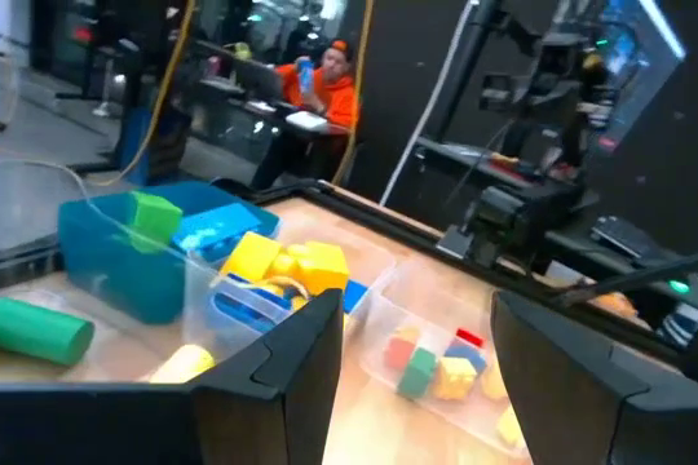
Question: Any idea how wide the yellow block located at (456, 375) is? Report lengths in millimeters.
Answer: Probably around 33 mm.

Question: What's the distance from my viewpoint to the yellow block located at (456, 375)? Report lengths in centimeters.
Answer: Its depth is about 35.7 cm.

